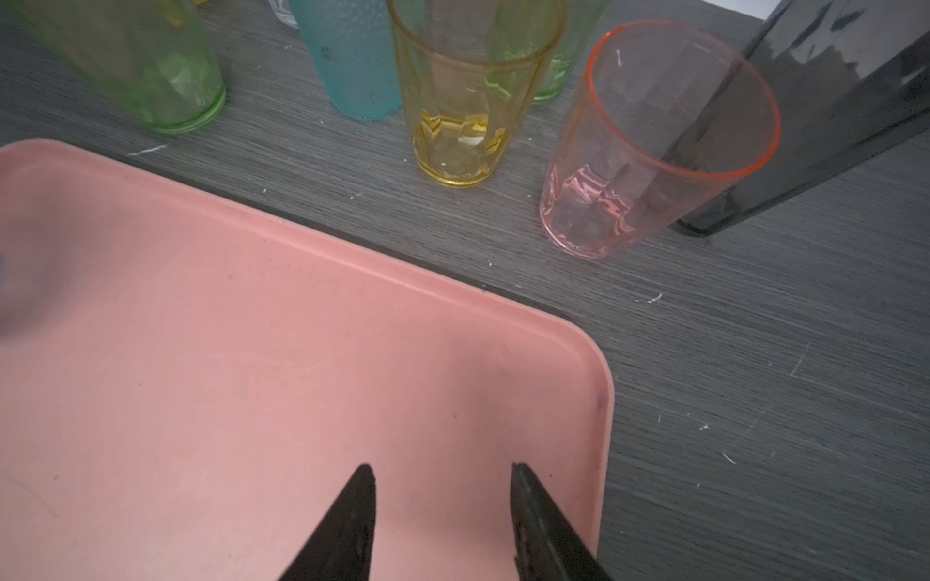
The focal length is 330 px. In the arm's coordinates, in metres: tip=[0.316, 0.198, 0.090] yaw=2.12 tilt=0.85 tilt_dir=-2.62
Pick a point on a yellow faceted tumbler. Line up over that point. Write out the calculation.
Yellow faceted tumbler: at (486, 65)
Going straight down, the gripper lands at: (439, 459)
Error right in the picture ≈ 0.018 m
Error up in the picture ≈ 0.145 m
Picture right, in the arm's axes = (cos(yaw), sin(yaw)) = (cos(2.12), sin(2.12)) = (-0.522, 0.853)
Picture up, in the arm's axes = (-sin(yaw), cos(yaw)) = (-0.853, -0.522)
Move = error right · picture right + error up · picture up = 0.018 · (-0.522, 0.853) + 0.145 · (-0.853, -0.522) = (-0.133, -0.060) m
Target = tip + move = (0.316, 0.198) + (-0.133, -0.060) = (0.183, 0.138) m
Length of the move = √((-0.133)² + (-0.060)²) = 0.146 m
Lined up already (within 0.02 m)? 0.146 ≥ 0.02, so no
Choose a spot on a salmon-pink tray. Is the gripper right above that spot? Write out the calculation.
Salmon-pink tray: at (227, 356)
Going straight down, the gripper lands at: (439, 459)
Error right in the picture ≈ -0.113 m
Error up in the picture ≈ 0.048 m
Picture right, in the arm's axes = (cos(yaw), sin(yaw)) = (cos(2.12), sin(2.12)) = (-0.522, 0.853)
Picture up, in the arm's axes = (-sin(yaw), cos(yaw)) = (-0.853, -0.522)
Move = error right · picture right + error up · picture up = -0.113 · (-0.522, 0.853) + 0.048 · (-0.853, -0.522) = (0.018, -0.121) m
Target = tip + move = (0.316, 0.198) + (0.018, -0.121) = (0.334, 0.077) m
Length of the move = √(0.018² + (-0.121)²) = 0.122 m
Lined up (within 0.02 m)? 0.122 ≥ 0.02, so no
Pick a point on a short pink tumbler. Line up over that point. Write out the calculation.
Short pink tumbler: at (695, 110)
Going straight down, the gripper lands at: (439, 459)
Error right in the picture ≈ 0.133 m
Error up in the picture ≈ 0.156 m
Picture right, in the arm's axes = (cos(yaw), sin(yaw)) = (cos(2.12), sin(2.12)) = (-0.522, 0.853)
Picture up, in the arm's axes = (-sin(yaw), cos(yaw)) = (-0.853, -0.522)
Move = error right · picture right + error up · picture up = 0.133 · (-0.522, 0.853) + 0.156 · (-0.853, -0.522) = (-0.202, 0.032) m
Target = tip + move = (0.316, 0.198) + (-0.202, 0.032) = (0.114, 0.230) m
Length of the move = √((-0.202)² + 0.032²) = 0.205 m
Lined up already (within 0.02 m)? 0.205 ≥ 0.02, so no
